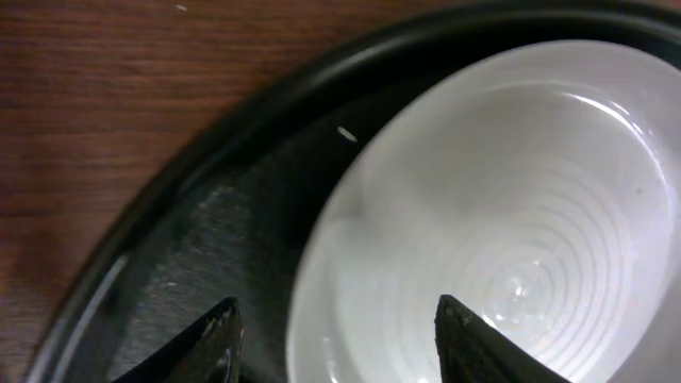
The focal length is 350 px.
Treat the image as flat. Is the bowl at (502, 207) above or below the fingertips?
above
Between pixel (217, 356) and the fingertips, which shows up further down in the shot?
pixel (217, 356)
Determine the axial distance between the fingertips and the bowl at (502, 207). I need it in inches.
approximately 1.8in
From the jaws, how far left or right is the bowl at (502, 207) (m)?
right: 0.062m
